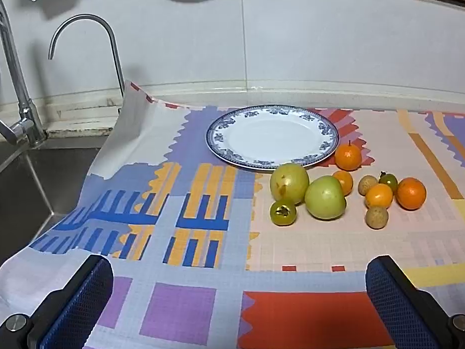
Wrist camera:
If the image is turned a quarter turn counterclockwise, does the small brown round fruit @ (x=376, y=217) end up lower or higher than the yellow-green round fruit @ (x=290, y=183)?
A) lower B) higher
B) higher
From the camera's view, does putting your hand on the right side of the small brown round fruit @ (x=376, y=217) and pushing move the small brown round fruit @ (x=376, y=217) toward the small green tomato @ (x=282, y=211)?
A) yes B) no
A) yes
